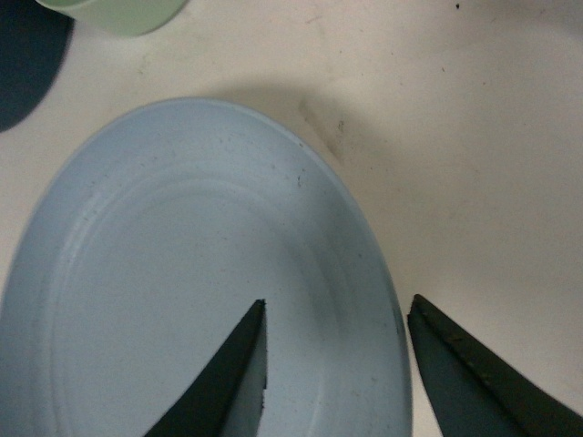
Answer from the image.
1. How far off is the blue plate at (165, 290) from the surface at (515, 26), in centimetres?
20.8 cm
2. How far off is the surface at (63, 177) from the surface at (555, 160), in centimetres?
24.1 cm
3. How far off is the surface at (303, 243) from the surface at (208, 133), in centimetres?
7.1 cm
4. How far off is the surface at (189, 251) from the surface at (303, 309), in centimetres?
7.1 cm
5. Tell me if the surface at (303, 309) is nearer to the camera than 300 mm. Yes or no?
Yes
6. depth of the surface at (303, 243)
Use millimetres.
162 mm
